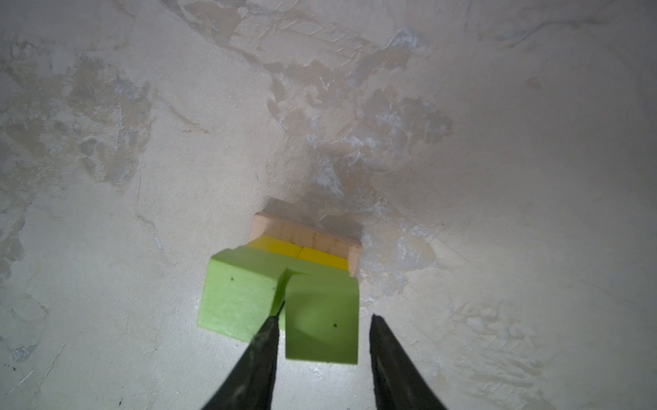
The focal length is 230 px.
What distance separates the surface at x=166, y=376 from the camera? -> 18.6 centimetres.
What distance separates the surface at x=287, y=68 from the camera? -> 16.3 centimetres.
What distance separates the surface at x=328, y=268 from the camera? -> 11.7 centimetres.
